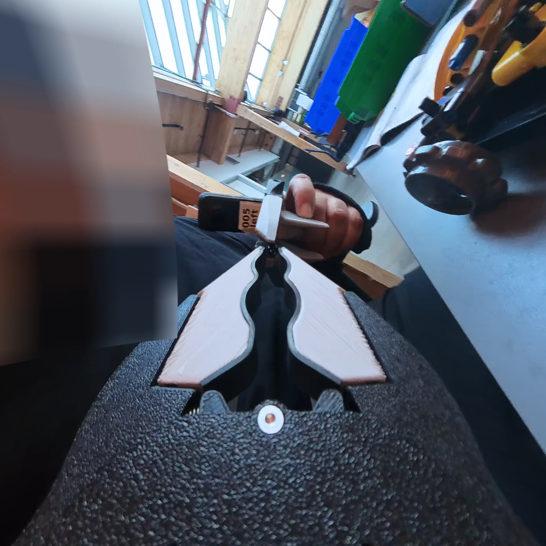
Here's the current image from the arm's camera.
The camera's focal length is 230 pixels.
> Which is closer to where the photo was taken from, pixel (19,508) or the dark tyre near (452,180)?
The closer one is the dark tyre near (452,180).
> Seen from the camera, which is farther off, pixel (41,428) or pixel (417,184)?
I'd go with pixel (41,428).
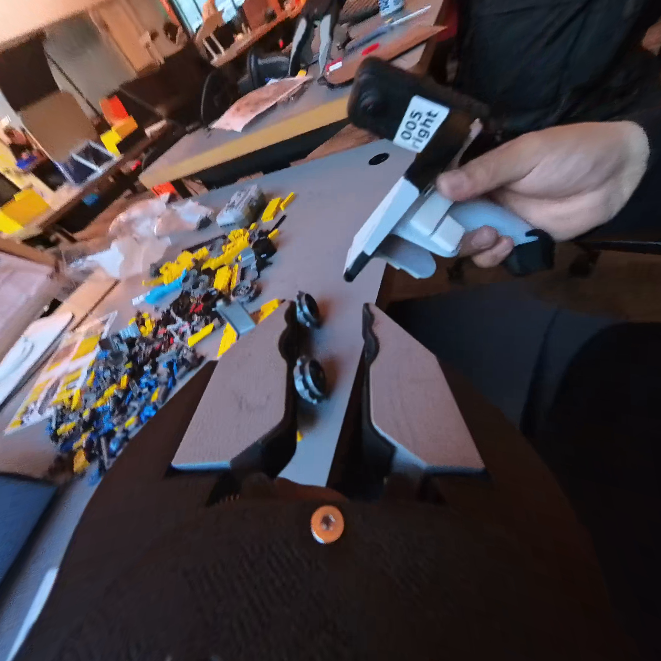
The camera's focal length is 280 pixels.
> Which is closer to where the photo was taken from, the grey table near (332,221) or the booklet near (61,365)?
The closer one is the grey table.
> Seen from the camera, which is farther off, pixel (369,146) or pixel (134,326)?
I'd go with pixel (369,146).
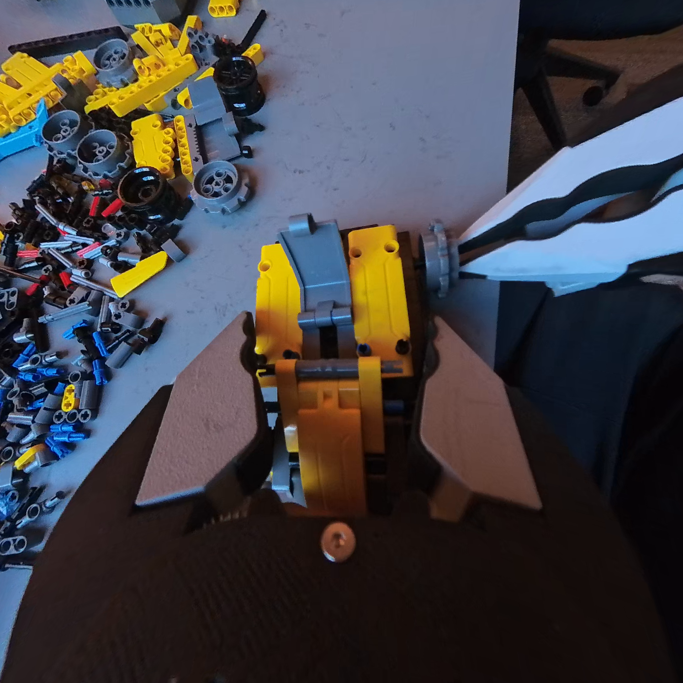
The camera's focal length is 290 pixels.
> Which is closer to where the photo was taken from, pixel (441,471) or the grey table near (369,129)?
The closer one is pixel (441,471).
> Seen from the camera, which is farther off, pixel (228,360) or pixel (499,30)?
I'd go with pixel (499,30).
